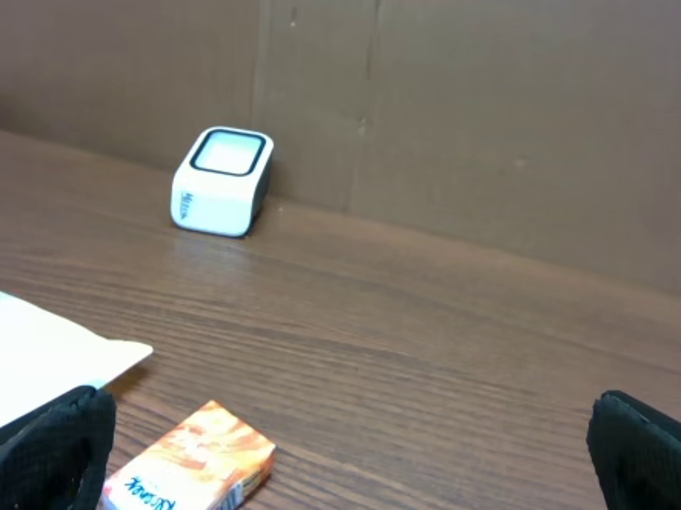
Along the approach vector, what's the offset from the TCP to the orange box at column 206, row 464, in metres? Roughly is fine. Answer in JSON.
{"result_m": 0.11}
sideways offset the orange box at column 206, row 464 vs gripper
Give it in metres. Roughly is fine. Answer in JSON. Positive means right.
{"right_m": -0.08}
